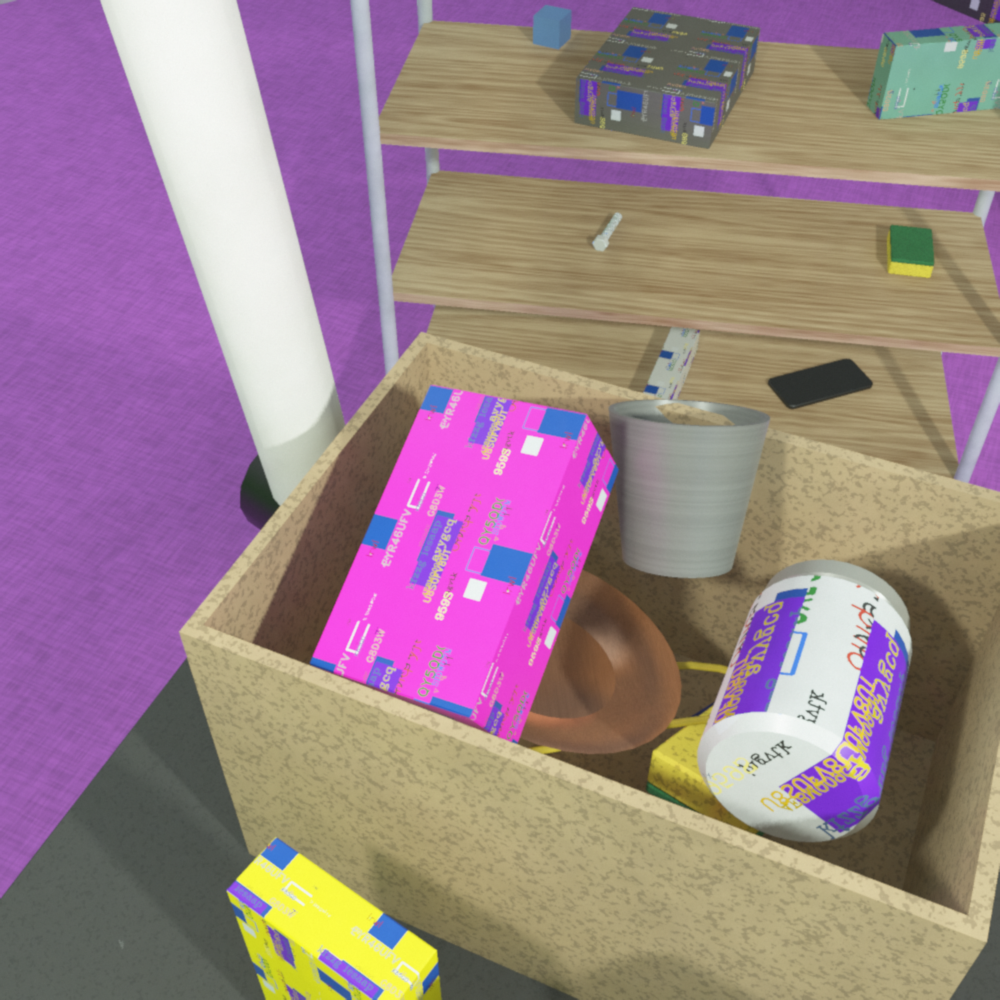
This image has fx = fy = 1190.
The box at pixel (471, 559) or the spot at pixel (48, 859), which one's closer? Tell me briefly.
The box at pixel (471, 559), I think.

Compare the cup at pixel (683, 485) with the spot at pixel (715, 592): which one is closer to the camera? Tell me briefly.
The cup at pixel (683, 485), it seems.

Identify the one closer to the camera: the jar at pixel (810, 703) or the spot at pixel (347, 51). Tell me briefly.
The jar at pixel (810, 703) sits closer.

Range to the spot at pixel (611, 839)? Roughly is fine. Tell me briefly.
Close to 534 mm.

How far does the camera sit from the spot at pixel (282, 279)? Roughly is fine. Tell me briefly.
The camera is 628 mm from the spot at pixel (282, 279).

The spot at pixel (706, 996) and the jar at pixel (810, 703): distance? Roughly is fine. Tell me briefly.
170 mm or so.

Report the point-to-point distance between the cup at pixel (683, 485) and the spot at pixel (611, 839). Roughly is fine. Tell me briefly.
About 189 mm, straight-line.

